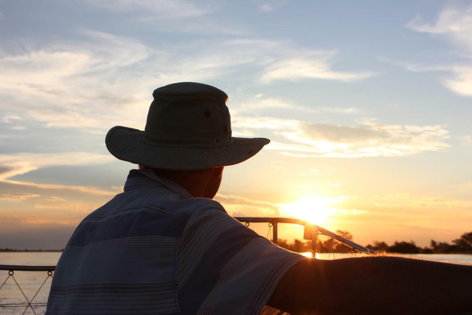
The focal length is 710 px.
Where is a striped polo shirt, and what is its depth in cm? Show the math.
Location: (165, 258)
Edge pixels: (61, 256), (302, 258)
Apparent span = sqrt((302 - 61)^2 + (258 - 256)^2) = 241 px
True span ≈ 42.5 cm
Depth = focal length * true span / apparent span = 710 * 42.5 / 241 = 125.2 cm
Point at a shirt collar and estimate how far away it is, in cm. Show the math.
Location: (153, 182)
Edge pixels: (128, 176), (192, 196)
Apparent span = sqrt((192 - 128)^2 + (196 - 176)^2) = 67 px
True span ≈ 14.2 cm
Depth = focal length * true span / apparent span = 710 * 14.2 / 67 = 150.5 cm
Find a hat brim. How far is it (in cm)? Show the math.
Location: (178, 156)
Edge pixels: (107, 147), (267, 143)
Apparent span = sqrt((267 - 107)^2 + (147 - 143)^2) = 160 px
True span ≈ 35.4 cm
Depth = focal length * true span / apparent span = 710 * 35.4 / 160 = 157.1 cm
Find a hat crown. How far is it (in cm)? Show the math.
Location: (188, 116)
Edge pixels: (147, 117), (229, 116)
Apparent span = sqrt((229 - 147)^2 + (117 - 116)^2) = 82 px
True span ≈ 18.4 cm
Depth = focal length * true span / apparent span = 710 * 18.4 / 82 = 159.3 cm
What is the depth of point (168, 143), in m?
1.57
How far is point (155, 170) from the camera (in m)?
1.51
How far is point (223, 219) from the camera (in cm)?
120.8
